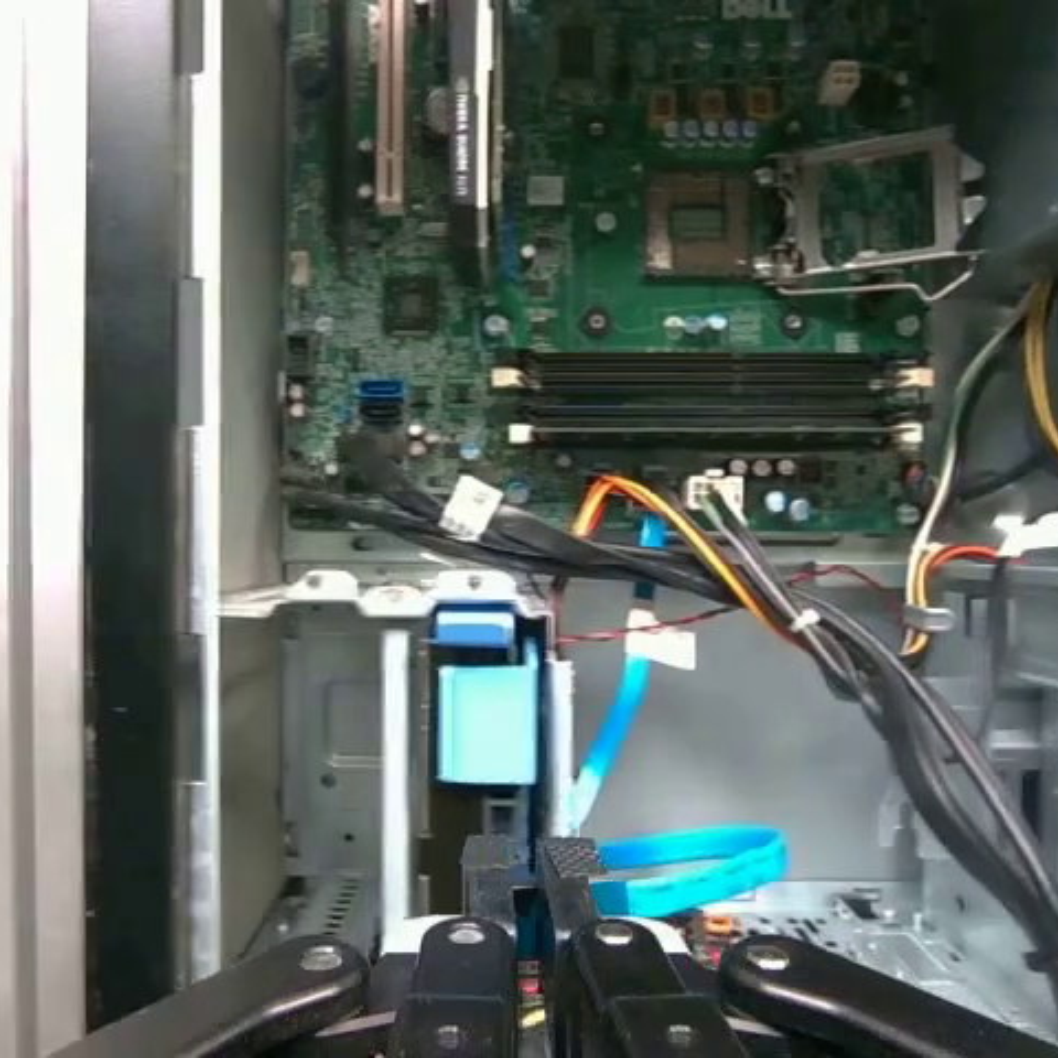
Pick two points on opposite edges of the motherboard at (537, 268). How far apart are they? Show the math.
Real size ≈ 23.1 cm
Edges: (289, 268), (915, 268)
Size in the image = 915 - 289 = 626 px
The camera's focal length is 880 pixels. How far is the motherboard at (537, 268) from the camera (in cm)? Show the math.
Distance = focal length · real size / size in the image = 880 · 23.1 / 626 = 32.5 cm
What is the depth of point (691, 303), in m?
0.334
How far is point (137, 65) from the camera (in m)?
0.181
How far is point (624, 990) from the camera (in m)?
0.100
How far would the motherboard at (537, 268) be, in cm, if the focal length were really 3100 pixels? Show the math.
Distance = focal length · real size / size in the image = 3100 · 23.1 / 626 = 114.4 cm
